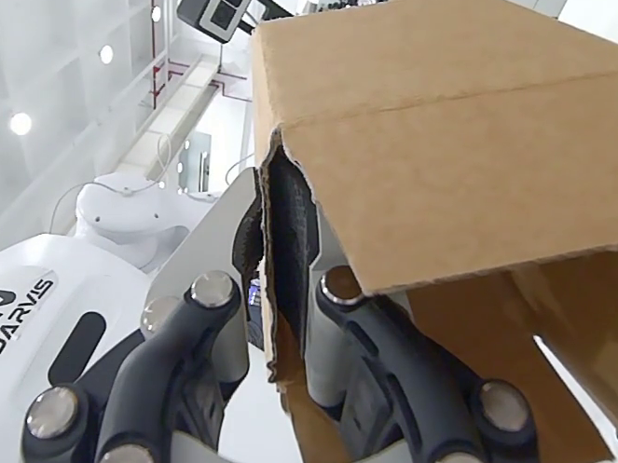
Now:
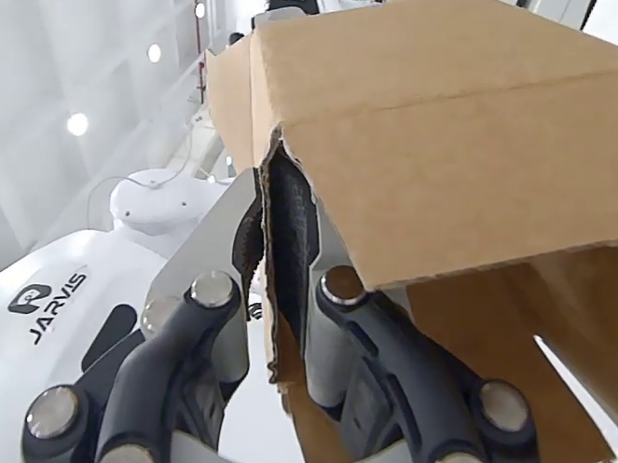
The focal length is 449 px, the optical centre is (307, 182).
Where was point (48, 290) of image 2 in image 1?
[11, 296]
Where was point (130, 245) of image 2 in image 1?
[96, 251]
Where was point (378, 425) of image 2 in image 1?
on the gripper
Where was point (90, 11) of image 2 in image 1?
[40, 7]
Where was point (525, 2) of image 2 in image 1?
hidden
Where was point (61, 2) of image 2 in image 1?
out of view
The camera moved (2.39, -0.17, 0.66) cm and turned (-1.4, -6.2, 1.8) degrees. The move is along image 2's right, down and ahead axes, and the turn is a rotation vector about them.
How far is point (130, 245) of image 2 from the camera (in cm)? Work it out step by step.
Same point in image 1: (96, 251)
Lens distortion: small
With the camera's turn undone = (96, 251) rotated by (1.4, 6.2, -1.8) degrees = (155, 243)
Parallax in x = 155 − 130 = 25 px
Pixels from centre = 155 − 307 = -152 px
Depth = (focal length × move right − pixels from centre × move ahead) / parallax = (449 × 2.39 − (-152) × 0.66) / 25 = (1073.11 − (-100.32)) / 25 = 1173.43 / 25 = 46.9 cm
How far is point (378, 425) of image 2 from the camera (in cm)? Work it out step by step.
Same point in image 1: it moves with the camera, so can't triangulate
Depth by eye ≈ 7.4 cm
